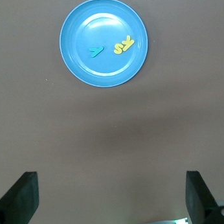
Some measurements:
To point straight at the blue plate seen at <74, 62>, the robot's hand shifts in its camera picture up.
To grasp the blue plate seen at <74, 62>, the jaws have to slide left.
